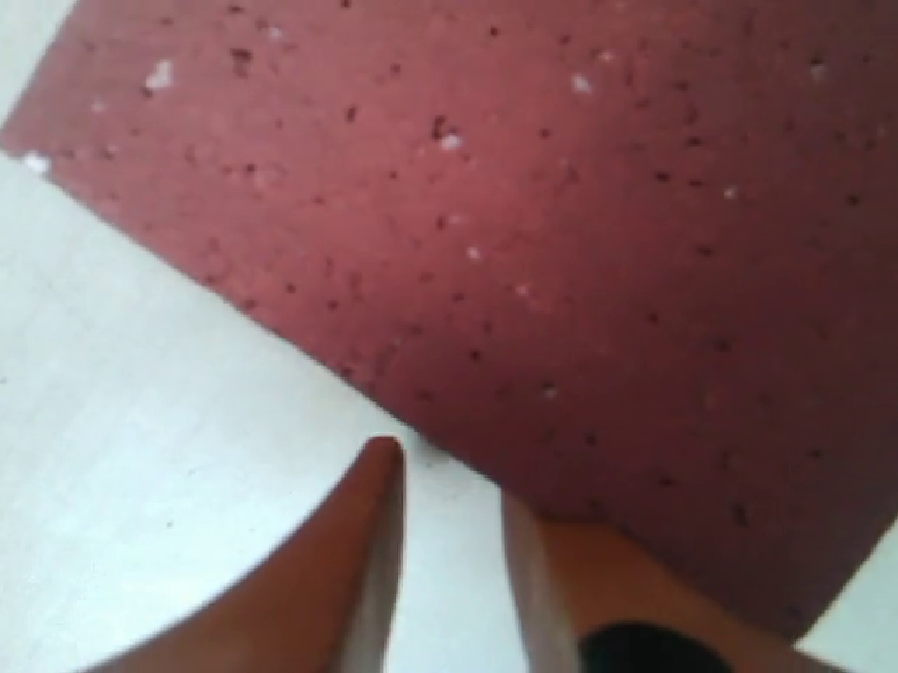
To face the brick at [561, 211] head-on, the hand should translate 1 centimetre right and 5 centimetres up.
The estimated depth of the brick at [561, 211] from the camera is 8 centimetres.
